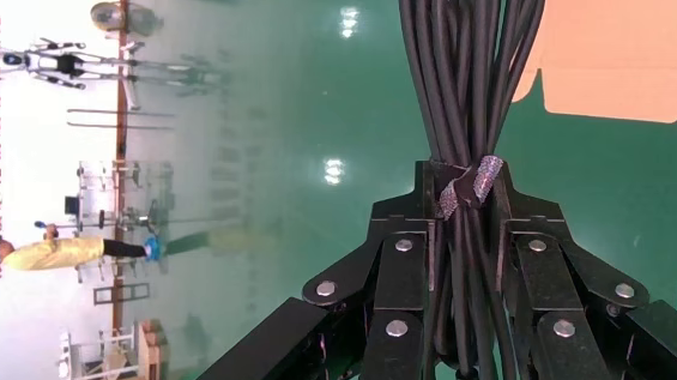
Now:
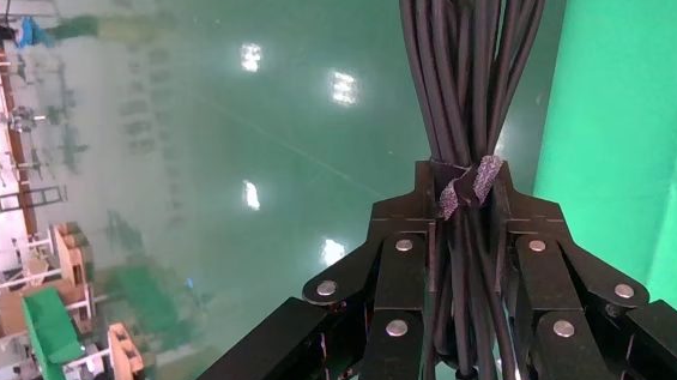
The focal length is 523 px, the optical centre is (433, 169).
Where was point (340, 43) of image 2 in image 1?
hidden
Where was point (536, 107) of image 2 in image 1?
[668, 283]
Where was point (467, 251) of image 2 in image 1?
moved
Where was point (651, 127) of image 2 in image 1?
out of view
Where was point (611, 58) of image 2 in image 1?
out of view
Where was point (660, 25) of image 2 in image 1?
out of view
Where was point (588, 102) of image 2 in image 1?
out of view
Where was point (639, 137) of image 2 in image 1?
out of view
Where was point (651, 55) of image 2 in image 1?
out of view
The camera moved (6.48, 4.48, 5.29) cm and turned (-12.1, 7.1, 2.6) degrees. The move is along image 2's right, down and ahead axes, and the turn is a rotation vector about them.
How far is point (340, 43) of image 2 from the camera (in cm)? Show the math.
Same point in image 1: hidden, so can't triangulate
Depth by eye ≈ 56.9 cm
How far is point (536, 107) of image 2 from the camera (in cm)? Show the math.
Same point in image 1: (668, 283)
Lens distortion: small
Corrected for the turn = (668, 283) rotated by (12.1, -7.1, -2.6) degrees = (592, 160)
Parallax in x = 592 − 536 = 56 px
Pixels from centre = 592 − 433 = 159 px
Depth = (focal length × move right − pixels from centre × move ahead) ÷ parallax = (523 × 6.48 − 159 × 5.29) ÷ 56 = (3389.04 − 841.11) ÷ 56 = 2547.93 ÷ 56 = 45.5 cm
